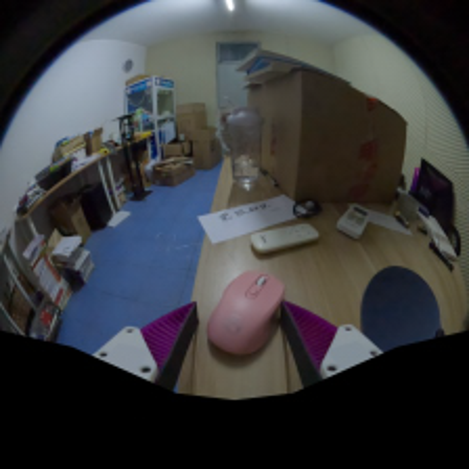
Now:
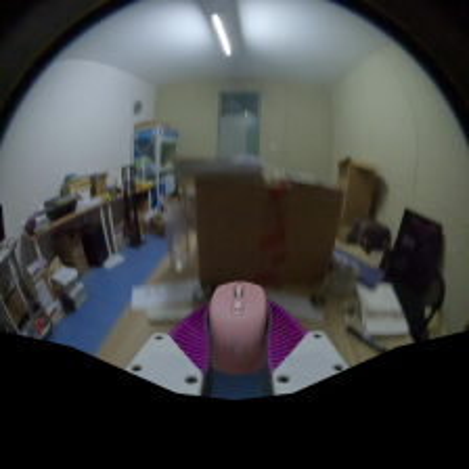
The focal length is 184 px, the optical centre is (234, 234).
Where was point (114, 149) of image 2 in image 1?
[106, 106]
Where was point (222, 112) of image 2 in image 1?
[220, 59]
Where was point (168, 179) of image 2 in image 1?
[167, 126]
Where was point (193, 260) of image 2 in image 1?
[259, 180]
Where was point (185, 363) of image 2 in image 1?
on the gripper
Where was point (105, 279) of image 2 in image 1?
[113, 239]
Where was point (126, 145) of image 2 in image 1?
[119, 101]
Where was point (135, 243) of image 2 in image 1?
[139, 196]
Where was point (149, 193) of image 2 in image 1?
[148, 144]
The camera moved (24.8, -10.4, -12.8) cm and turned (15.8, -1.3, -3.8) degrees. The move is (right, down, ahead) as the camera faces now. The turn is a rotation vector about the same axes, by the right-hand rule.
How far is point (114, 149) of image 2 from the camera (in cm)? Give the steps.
Same point in image 1: (106, 106)
Lens distortion: too large to triangulate
Depth by eye ≈ 237.2 cm
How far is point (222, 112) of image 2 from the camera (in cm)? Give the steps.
Same point in image 1: (220, 59)
Lens distortion: too large to triangulate
Depth by eye ≈ 321.6 cm
